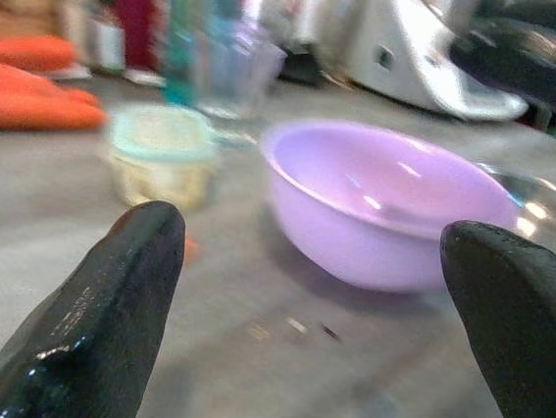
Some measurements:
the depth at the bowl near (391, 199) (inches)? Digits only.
11.0
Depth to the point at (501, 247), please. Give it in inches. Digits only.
3.1
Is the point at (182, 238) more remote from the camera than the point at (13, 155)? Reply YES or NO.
NO
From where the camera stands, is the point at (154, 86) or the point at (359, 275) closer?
point at (359, 275)
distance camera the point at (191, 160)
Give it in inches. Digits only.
9.5
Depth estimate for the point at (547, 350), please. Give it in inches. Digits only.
2.5
